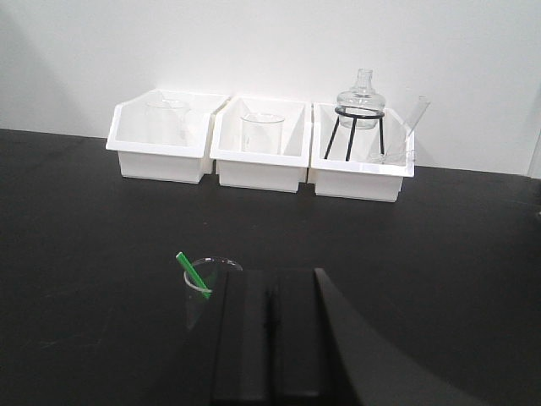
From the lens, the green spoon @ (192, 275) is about 0.319 m away.
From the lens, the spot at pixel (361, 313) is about 0.402 m away.
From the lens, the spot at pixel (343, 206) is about 0.632 m away.
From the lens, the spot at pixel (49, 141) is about 0.836 m away.
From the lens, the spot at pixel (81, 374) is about 0.314 m away.
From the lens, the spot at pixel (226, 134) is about 0.676 m away.
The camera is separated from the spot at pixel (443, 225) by 0.598 m.
